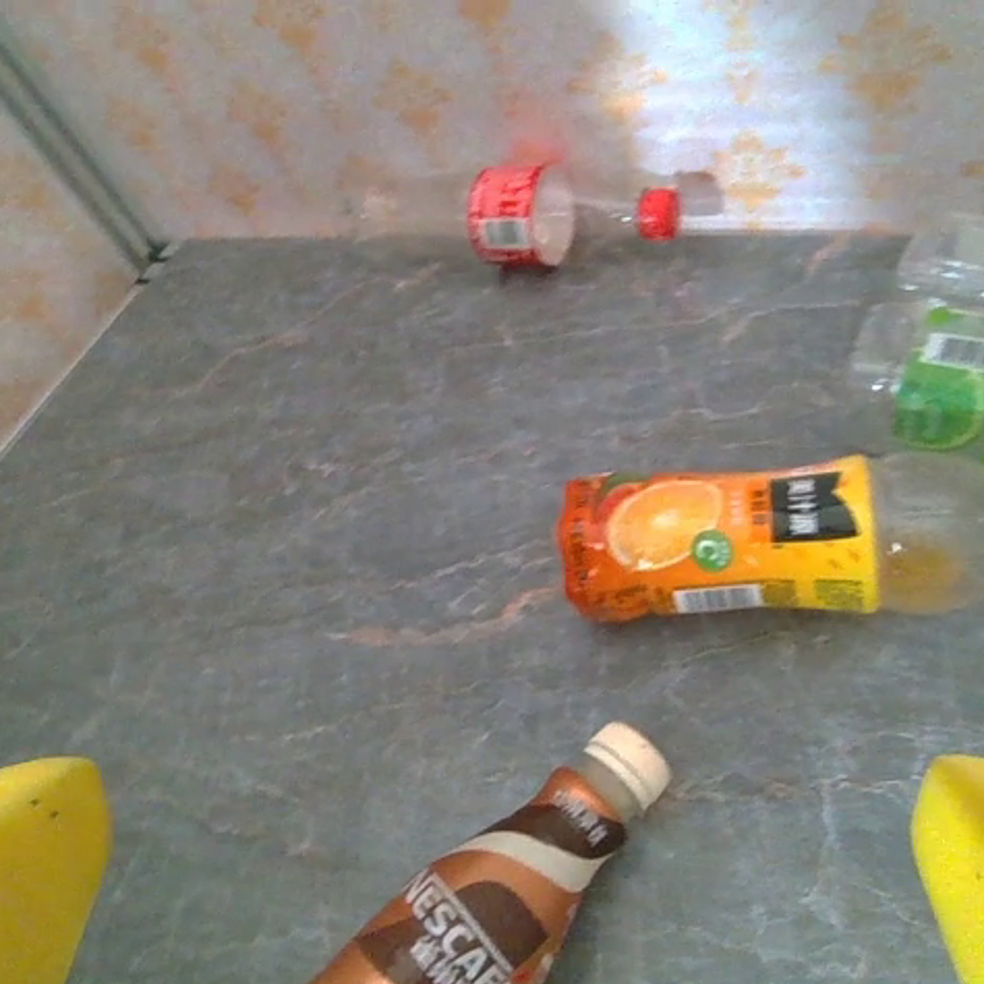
Quick one: fingertip distance to the orange juice bottle near x=920, y=533, in cm? Number only.
=> 25.3
up or down, gripper frame, gripper line to the brown Nescafe bottle near x=479, y=922, how far
Use cm.
=> down 16.8
Are my fingertips within 50 centimeters of the white cap near x=620, y=746? (Y/N)
=> Y
How far in front of the tool tip does the brown Nescafe bottle near x=479, y=922 sit along the gripper's pointing direction, ignoring sideways offset, in cm? Number only.
=> 10.5
